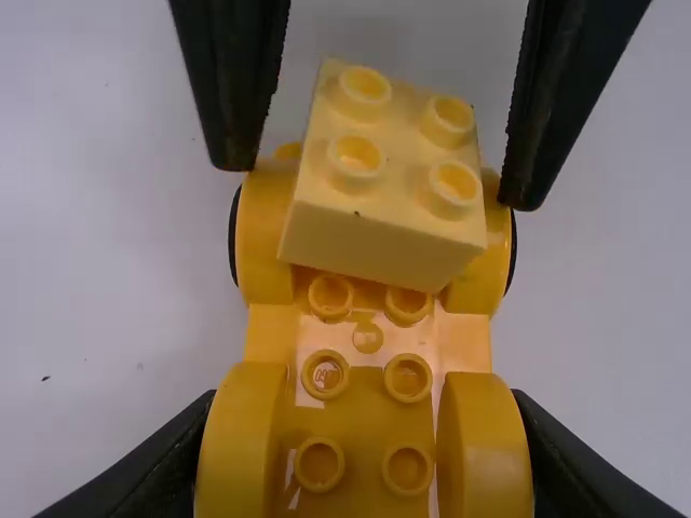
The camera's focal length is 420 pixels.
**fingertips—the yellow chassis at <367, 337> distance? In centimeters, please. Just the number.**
2.1

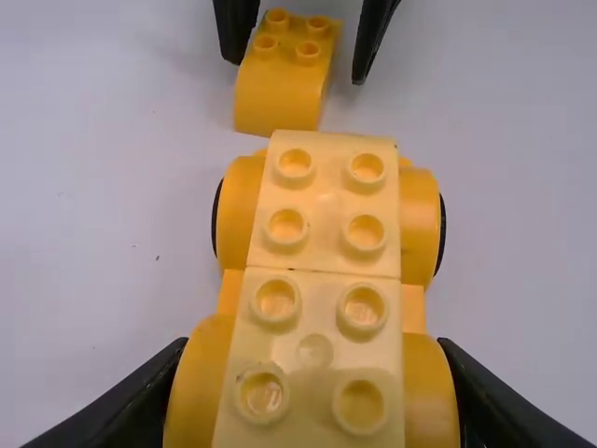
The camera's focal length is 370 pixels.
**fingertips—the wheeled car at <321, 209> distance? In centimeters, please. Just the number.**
4.1

